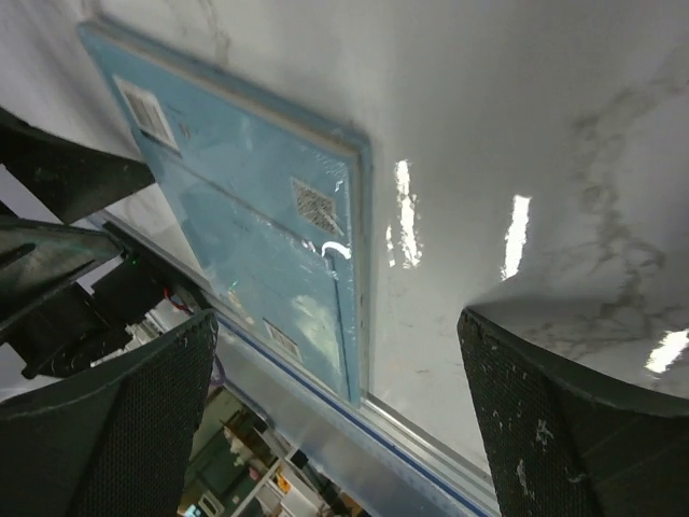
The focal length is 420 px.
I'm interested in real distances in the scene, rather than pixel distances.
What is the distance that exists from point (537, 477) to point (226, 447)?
19.604ft

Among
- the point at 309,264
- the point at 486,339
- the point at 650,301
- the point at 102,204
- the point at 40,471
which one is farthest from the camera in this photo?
the point at 102,204

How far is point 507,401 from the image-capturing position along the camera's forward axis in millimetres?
105

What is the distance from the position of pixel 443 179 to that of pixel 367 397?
21.7 cm

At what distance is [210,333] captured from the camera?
141 mm

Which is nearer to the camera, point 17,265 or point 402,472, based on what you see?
point 17,265

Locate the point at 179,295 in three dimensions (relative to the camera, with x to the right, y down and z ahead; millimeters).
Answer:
(-179, 40, 461)

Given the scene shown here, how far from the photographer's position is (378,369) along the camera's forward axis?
245 millimetres

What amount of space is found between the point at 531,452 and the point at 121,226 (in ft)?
1.680

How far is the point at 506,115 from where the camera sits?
3.50 inches

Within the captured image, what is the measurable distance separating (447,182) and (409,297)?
0.064 metres

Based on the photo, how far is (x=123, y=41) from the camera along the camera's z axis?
16.9 centimetres

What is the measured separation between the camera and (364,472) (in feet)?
1.622

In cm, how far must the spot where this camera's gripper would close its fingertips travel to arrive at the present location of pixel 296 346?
15.7

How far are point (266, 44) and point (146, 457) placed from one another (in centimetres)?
11.4

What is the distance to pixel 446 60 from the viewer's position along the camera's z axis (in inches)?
3.54

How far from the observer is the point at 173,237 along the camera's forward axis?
360mm

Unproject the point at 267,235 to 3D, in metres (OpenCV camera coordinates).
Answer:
(-0.034, -0.011, 0.192)

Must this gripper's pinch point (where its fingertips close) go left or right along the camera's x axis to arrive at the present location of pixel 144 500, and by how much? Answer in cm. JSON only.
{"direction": "left", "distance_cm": 4.2}

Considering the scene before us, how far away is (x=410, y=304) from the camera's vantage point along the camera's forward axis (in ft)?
0.554

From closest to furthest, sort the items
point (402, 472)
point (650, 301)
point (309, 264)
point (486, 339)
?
point (650, 301), point (486, 339), point (309, 264), point (402, 472)

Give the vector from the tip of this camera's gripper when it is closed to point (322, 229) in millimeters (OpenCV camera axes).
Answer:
(-5, -31, 4)

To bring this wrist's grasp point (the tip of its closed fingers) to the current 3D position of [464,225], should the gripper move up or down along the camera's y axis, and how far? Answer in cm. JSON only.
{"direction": "up", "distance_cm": 3.0}

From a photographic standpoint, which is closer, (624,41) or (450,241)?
(624,41)

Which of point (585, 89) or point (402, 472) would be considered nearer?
point (585, 89)

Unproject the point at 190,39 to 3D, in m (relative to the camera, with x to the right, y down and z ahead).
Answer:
(-0.054, -0.078, 0.148)

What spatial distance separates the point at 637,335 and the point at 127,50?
0.196 m
